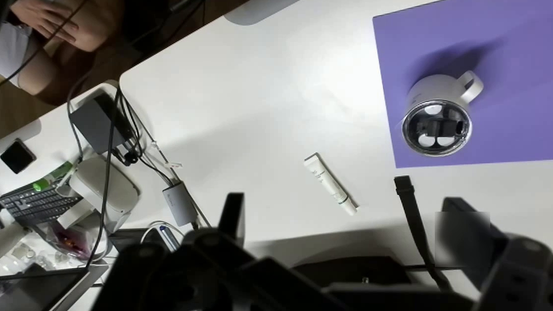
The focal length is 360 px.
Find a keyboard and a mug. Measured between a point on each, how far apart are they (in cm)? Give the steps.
Keyboard: at (35, 207), depth ≈ 102.6 cm
Mug: at (437, 121), depth ≈ 47.7 cm
Gap across the image ≈ 91.0 cm
Depth gap = 102.6 - 47.7 = 54.9 cm
Straight-line distance = √(gap across the image² + depth gap²) = √(91.0² + 54.9²) = 106.3 cm
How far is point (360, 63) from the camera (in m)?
0.566
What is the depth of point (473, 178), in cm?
60.4
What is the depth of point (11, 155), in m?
1.009
